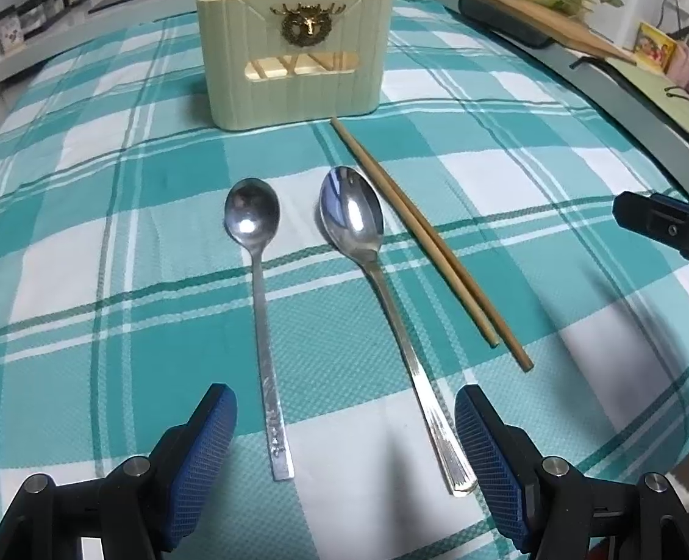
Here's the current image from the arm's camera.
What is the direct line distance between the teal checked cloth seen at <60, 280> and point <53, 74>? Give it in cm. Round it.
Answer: 55 cm
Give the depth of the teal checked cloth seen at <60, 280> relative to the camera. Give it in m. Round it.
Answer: 0.20 m
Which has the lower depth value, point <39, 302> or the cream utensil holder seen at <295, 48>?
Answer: Point <39, 302>
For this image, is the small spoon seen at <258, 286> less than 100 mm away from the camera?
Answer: No
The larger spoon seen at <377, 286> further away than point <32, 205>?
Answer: No
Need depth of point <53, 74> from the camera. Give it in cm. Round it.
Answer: 44 cm
